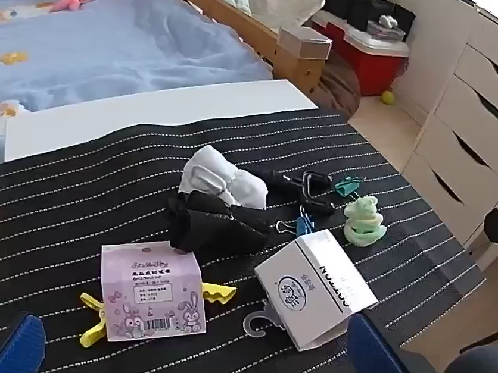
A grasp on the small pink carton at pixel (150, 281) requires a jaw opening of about 6 cm.
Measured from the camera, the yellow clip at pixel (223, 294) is 23 cm away.
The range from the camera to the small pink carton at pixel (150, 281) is 23 cm.
